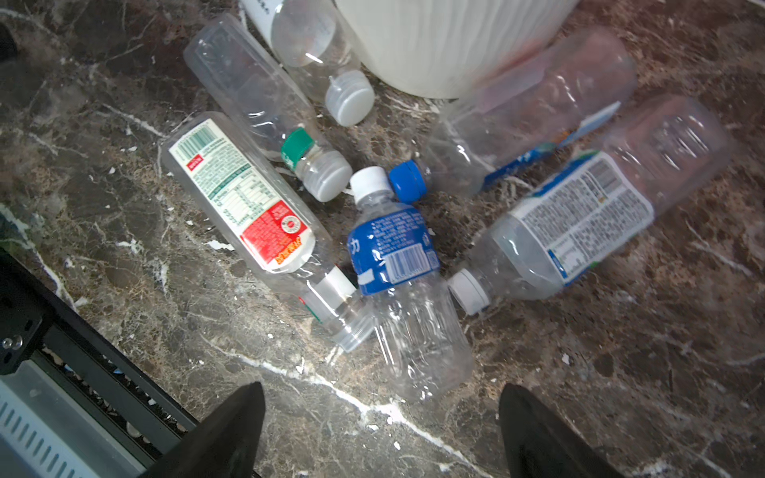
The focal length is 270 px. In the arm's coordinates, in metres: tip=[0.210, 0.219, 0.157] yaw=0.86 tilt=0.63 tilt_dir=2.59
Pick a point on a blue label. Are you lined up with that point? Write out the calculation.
Blue label: pixel (391, 251)
Where the gripper would land if lowered vertically: (391, 347)
Offset right in the image ≈ 0.002 m
Offset up in the image ≈ 0.061 m
Image right, in the arm's axes = (cos(yaw), sin(yaw)) = (cos(0.86), sin(0.86)) = (0.652, 0.758)
Image up, in the arm's axes = (-sin(yaw), cos(yaw)) = (-0.758, 0.652)
Move = offset right × image right + offset up × image up = 0.002 × (0.652, 0.758) + 0.061 × (-0.758, 0.652) = (-0.045, 0.041) m
Goal = tip + move = (0.210, 0.219) + (-0.045, 0.041) = (0.165, 0.260) m
Length of the move = √((-0.045)² + 0.041²) = 0.061 m
Lined up (within 0.02 m)? 0.061 ≥ 0.02, so no
